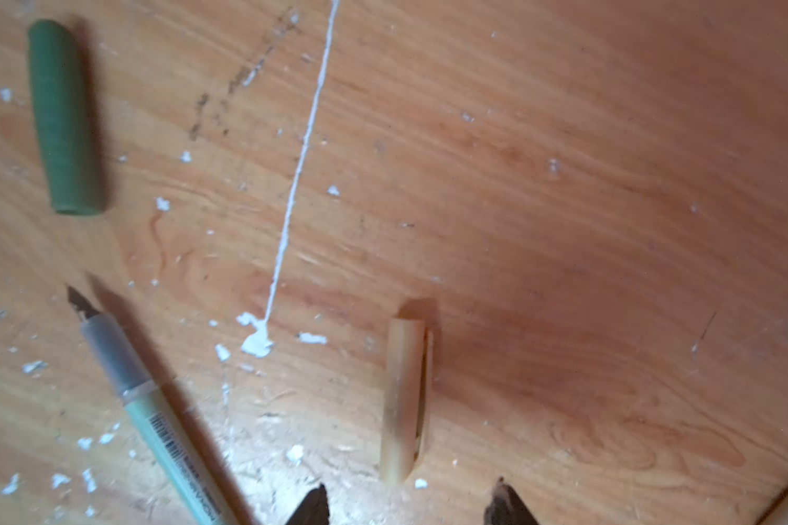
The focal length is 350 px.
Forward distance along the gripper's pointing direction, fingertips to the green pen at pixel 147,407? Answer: about 37 millimetres
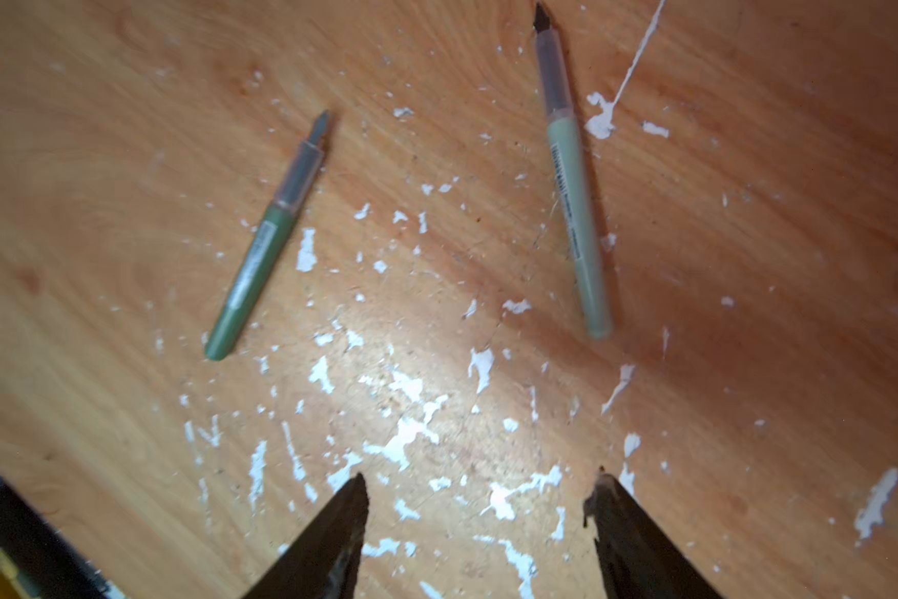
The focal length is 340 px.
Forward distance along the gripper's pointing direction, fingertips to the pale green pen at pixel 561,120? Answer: about 79 millimetres
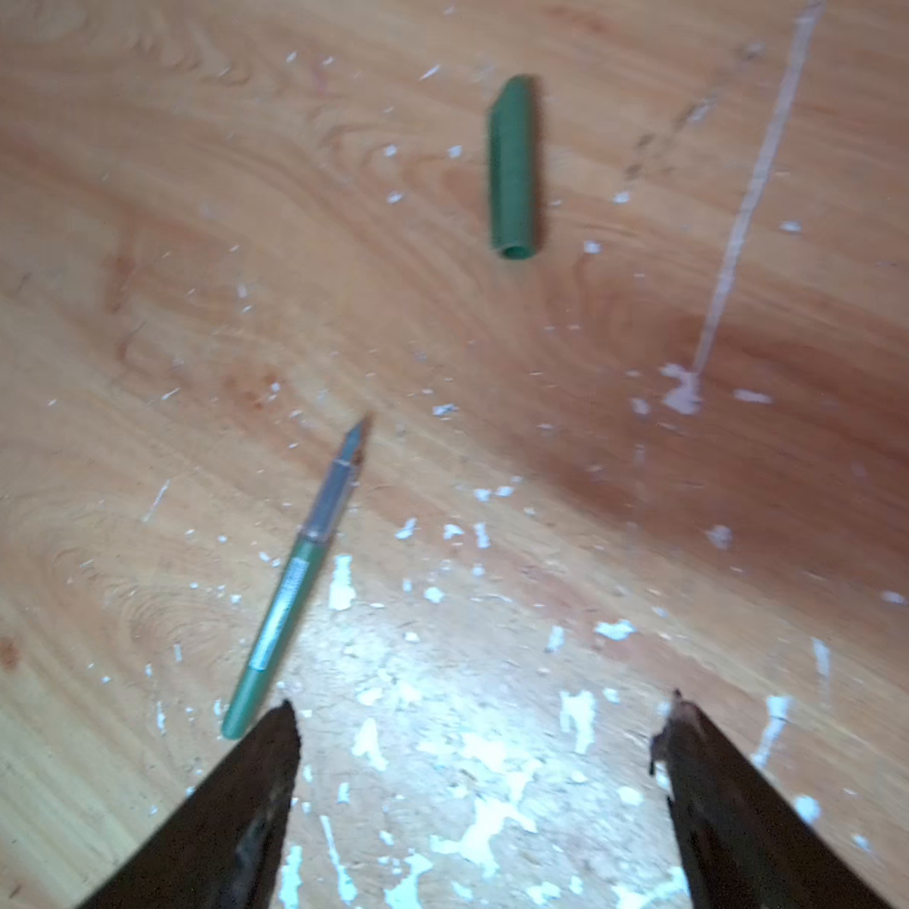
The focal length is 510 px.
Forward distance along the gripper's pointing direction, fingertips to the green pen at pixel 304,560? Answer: about 90 millimetres
